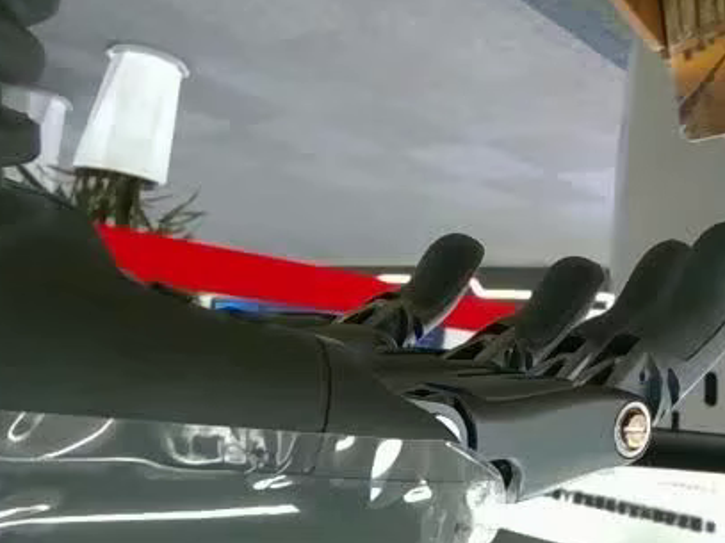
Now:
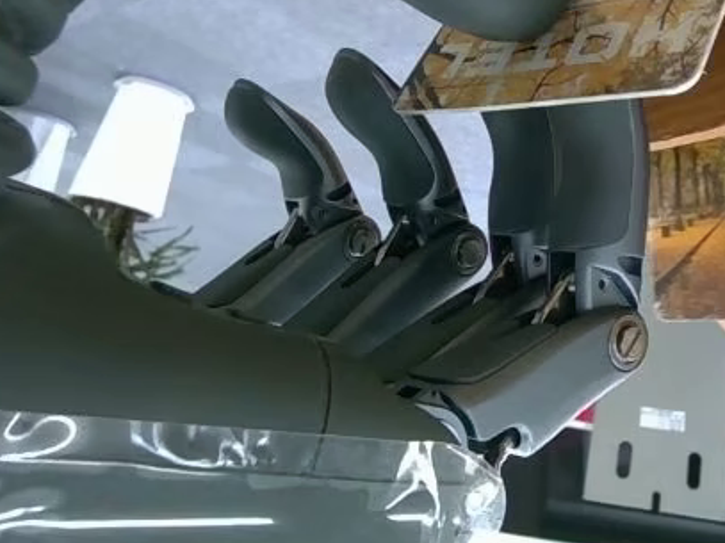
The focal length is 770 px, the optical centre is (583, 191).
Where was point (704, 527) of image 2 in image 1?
[723, 442]
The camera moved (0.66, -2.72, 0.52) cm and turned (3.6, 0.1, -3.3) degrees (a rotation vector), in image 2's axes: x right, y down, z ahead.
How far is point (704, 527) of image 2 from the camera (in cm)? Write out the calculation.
In image 1: (723, 442)
Lens distortion: small
Without the rotation = (723, 442) rotated by (-3.6, -0.1, 3.3) degrees = (708, 504)
Parallax in y = 504 − 527 = -23 px
Pixels from centre = 504 − 191 = 313 px
Depth = (focal length × move down − pixels from centre × move ahead) ÷ parallax = (770 × (-2.72) − 313 × 0.52) ÷ (-23) = (-2094.4 − 162.76) ÷ (-23) = -2257.16 ÷ (-23) = 98.1 cm
